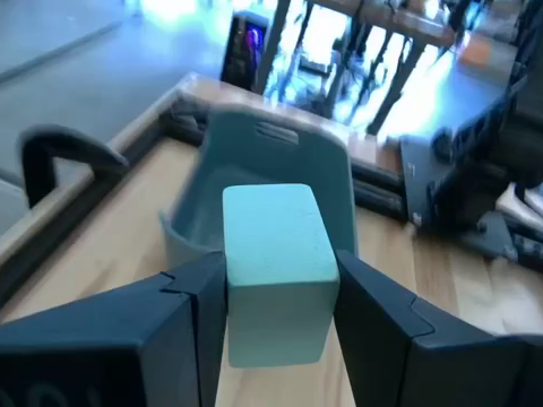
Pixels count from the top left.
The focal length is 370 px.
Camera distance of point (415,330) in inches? 2.5
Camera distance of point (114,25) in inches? 109.6
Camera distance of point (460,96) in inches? 134.1
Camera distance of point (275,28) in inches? 63.7
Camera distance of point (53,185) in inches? 13.6
